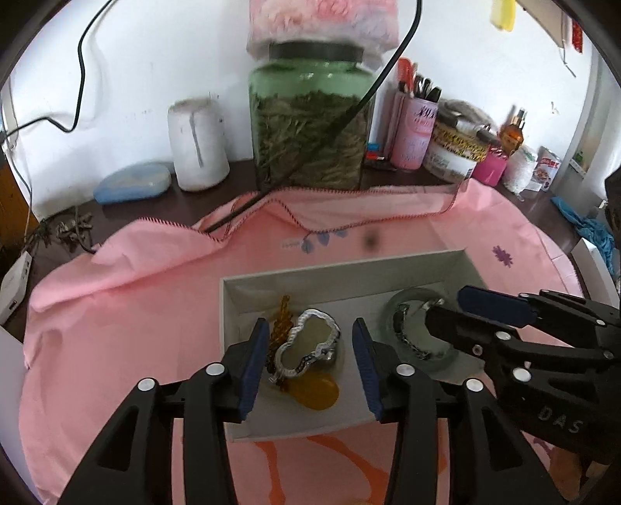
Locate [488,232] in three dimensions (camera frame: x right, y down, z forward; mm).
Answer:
(234, -41, 250)

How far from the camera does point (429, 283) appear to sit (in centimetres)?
19.0

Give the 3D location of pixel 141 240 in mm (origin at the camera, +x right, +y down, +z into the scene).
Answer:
(-142, -20, 162)

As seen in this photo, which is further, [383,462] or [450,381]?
[450,381]

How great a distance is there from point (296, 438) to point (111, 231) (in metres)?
0.32

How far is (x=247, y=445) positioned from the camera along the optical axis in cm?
11.4

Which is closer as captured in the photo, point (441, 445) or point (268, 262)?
point (441, 445)

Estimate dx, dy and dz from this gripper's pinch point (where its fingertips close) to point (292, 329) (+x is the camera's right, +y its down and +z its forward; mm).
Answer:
(-12, 7, 17)

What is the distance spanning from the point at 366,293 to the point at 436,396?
117 mm

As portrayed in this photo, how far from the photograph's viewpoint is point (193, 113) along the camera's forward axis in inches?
7.91

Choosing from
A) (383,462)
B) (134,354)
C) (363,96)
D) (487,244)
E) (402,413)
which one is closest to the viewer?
(402,413)

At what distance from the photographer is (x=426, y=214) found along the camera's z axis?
24.4cm

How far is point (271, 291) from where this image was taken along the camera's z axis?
15.4 centimetres

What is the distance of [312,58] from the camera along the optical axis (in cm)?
13.9

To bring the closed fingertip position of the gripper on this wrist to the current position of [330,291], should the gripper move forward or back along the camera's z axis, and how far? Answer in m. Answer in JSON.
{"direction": "forward", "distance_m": 0.037}

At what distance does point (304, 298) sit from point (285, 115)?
0.15 m

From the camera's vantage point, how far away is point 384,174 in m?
0.32

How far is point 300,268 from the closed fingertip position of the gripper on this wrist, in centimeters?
3.6

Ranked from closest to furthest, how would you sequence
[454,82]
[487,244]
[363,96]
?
[363,96], [487,244], [454,82]

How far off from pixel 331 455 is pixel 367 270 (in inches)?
4.95

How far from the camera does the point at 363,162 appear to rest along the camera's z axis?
232 mm

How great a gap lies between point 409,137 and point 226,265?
292 millimetres

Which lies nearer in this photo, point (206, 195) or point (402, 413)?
point (402, 413)

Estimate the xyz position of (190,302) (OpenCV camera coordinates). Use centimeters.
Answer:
(-9.8, 3.1, 17.4)

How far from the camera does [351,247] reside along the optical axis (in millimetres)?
221

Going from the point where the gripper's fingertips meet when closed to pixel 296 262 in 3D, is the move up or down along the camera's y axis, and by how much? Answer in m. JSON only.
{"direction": "up", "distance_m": 0.036}

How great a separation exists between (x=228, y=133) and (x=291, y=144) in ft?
0.51
